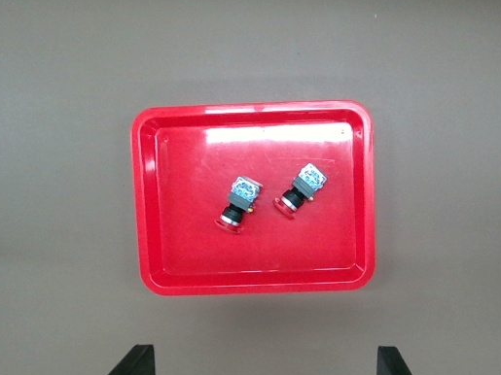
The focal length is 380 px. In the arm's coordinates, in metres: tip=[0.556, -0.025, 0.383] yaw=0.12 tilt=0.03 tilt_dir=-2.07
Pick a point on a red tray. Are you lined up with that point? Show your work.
Red tray: pixel (192, 150)
Going straight down, the gripper lands at: (288, 224)
Offset right in the picture ≈ -0.139 m
Offset up in the picture ≈ 0.110 m
Picture right, in the arm's axes = (cos(yaw), sin(yaw)) = (cos(0.12), sin(0.12)) = (0.993, 0.120)
Picture up, in the arm's axes = (-sin(yaw), cos(yaw)) = (-0.120, 0.993)
Move = offset right * picture right + offset up * picture up = -0.139 * (0.993, 0.120) + 0.110 * (-0.120, 0.993) = (-0.151, 0.093) m
Goal = tip + move = (0.556, -0.025) + (-0.151, 0.093) = (0.405, 0.068) m
Length of the move = sqrt((-0.151)^2 + 0.093^2) = 0.177 m
Lined up (within 0.02 m)? 0.177 >= 0.02, so no
